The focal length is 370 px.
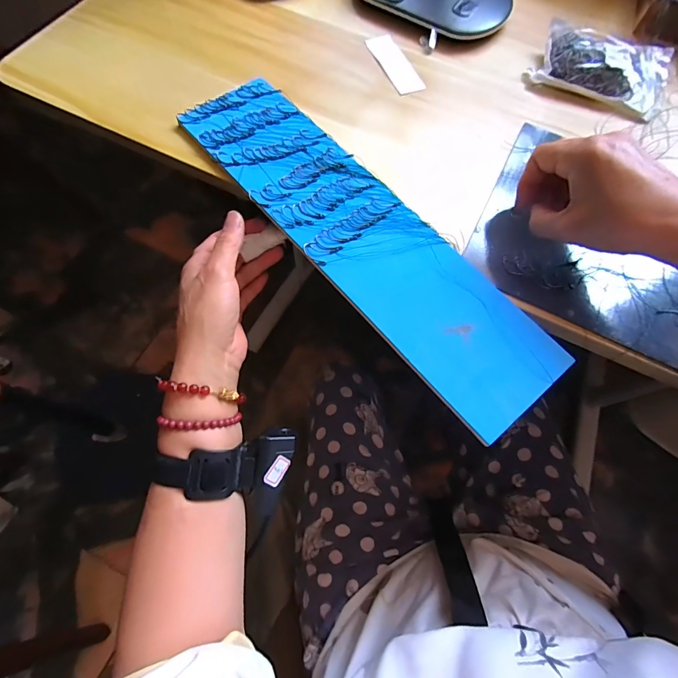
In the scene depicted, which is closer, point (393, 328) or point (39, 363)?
point (393, 328)

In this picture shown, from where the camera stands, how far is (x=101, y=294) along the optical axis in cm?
118.1

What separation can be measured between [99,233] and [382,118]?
117.8cm

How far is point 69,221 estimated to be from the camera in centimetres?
118.9

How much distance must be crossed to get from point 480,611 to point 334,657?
6.78 inches

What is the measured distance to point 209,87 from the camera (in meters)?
0.386

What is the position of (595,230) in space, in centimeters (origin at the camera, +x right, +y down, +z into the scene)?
(18.3, -7.7, 26.5)

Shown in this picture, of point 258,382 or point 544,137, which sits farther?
point 258,382

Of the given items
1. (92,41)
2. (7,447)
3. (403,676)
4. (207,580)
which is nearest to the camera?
(403,676)

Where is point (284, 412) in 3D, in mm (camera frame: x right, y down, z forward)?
(-160, 215, 1091)

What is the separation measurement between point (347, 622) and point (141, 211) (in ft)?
4.266

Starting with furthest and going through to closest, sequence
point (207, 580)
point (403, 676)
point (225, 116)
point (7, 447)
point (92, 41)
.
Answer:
1. point (7, 447)
2. point (92, 41)
3. point (225, 116)
4. point (207, 580)
5. point (403, 676)

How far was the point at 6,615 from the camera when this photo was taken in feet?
2.784

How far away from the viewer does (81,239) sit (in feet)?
3.933

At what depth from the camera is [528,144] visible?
367 millimetres

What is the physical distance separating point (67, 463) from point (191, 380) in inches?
35.64

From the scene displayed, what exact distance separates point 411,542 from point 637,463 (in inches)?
38.39

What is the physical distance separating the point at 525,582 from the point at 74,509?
3.317 feet

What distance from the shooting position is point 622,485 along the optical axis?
41.60 inches

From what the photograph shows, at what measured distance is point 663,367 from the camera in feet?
0.946

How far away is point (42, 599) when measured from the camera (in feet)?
2.837

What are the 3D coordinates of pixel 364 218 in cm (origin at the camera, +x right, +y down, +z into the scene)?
(2.2, -10.4, 31.9)

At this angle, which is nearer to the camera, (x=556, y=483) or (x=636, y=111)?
(x=636, y=111)
